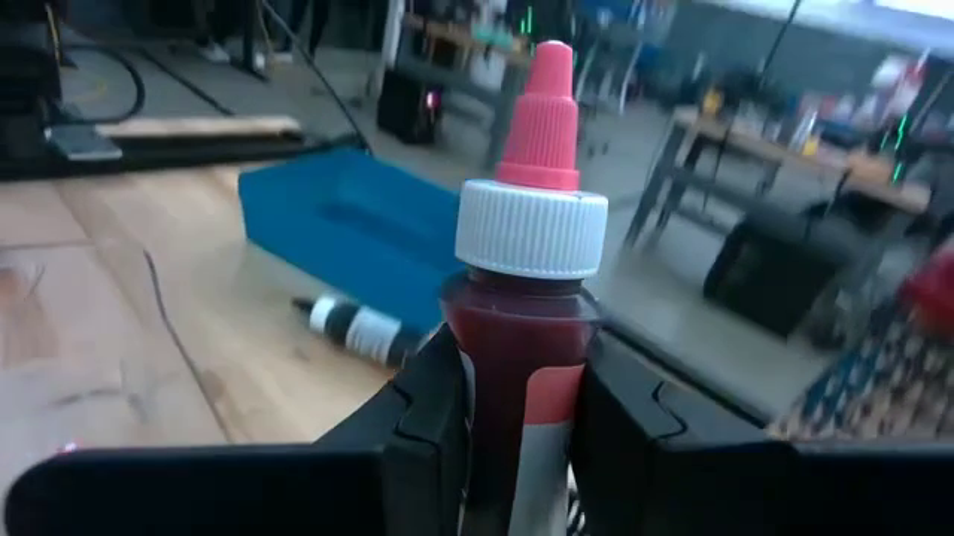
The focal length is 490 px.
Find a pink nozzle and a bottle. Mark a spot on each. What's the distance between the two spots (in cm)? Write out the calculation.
Pink nozzle: pixel (538, 164), depth ≈ 8.0 cm
Bottle: pixel (522, 314), depth ≈ 7.6 cm
Gap in the image plane ≈ 2.5 cm
Depth gap = 8.0 - 7.6 = 0.4 cm
Straight-line distance = sqrt(gap in the image plane^2 + depth gap^2) = sqrt(2.5^2 + 0.4^2) = 2.5 cm
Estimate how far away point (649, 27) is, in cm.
332.5
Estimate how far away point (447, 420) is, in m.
0.07
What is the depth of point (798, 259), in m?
2.38
